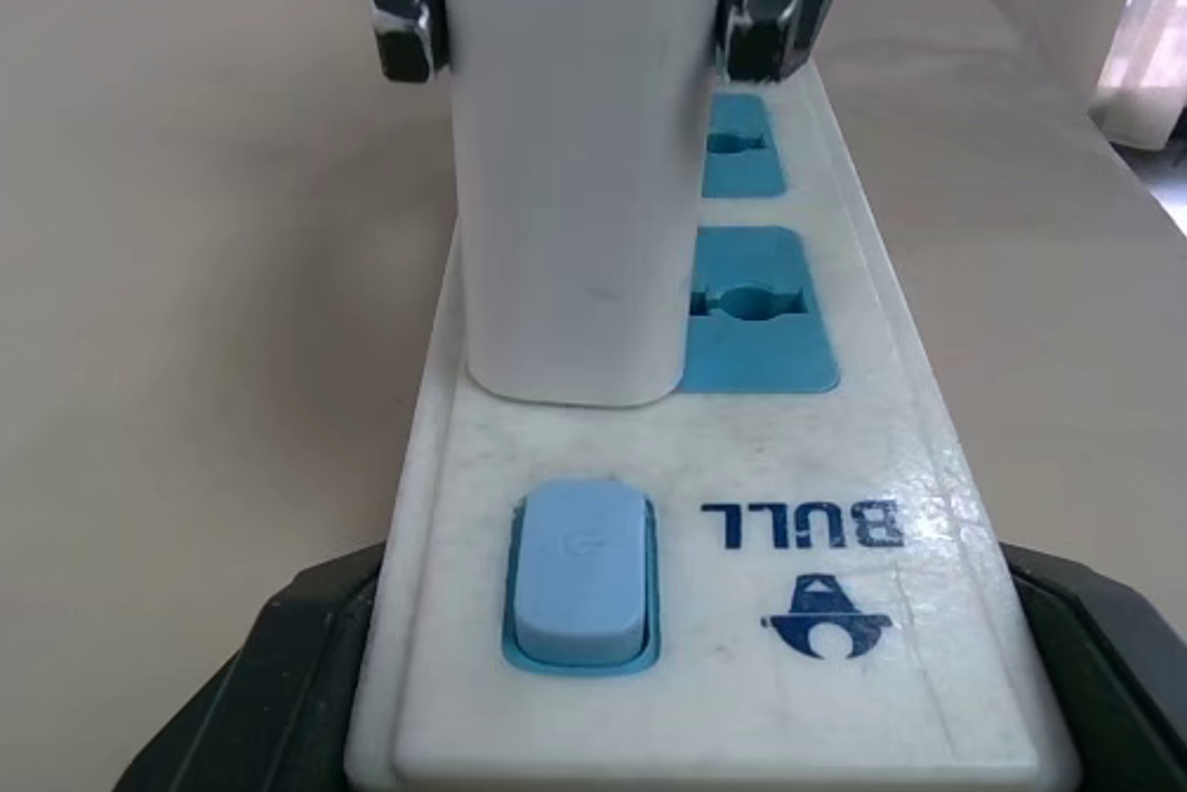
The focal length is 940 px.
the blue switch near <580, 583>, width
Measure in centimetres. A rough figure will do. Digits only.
1
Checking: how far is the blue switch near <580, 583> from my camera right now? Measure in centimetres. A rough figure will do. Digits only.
8
